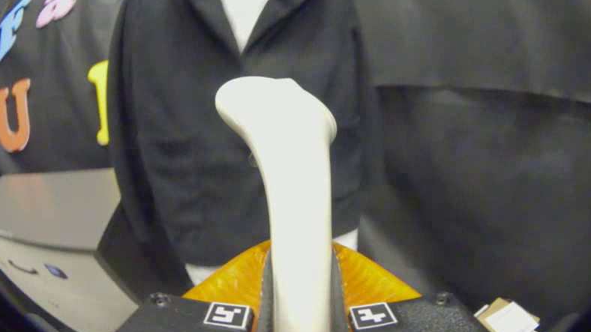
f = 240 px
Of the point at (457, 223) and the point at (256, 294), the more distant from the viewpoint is the point at (457, 223).
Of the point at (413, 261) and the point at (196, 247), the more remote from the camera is the point at (413, 261).
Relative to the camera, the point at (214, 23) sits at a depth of 25 centimetres.
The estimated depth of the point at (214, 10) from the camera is 25 centimetres.
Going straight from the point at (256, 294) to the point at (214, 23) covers 33 centimetres.
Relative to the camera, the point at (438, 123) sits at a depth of 52 centimetres.
